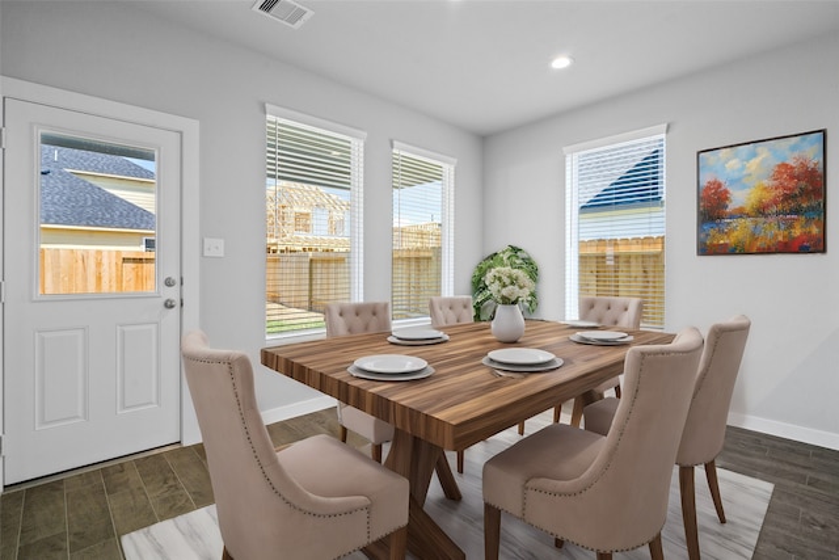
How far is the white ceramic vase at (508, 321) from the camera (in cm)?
201.6
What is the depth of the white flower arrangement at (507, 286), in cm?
201.6
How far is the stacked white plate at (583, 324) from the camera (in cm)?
251.4
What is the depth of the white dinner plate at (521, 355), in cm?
155.4
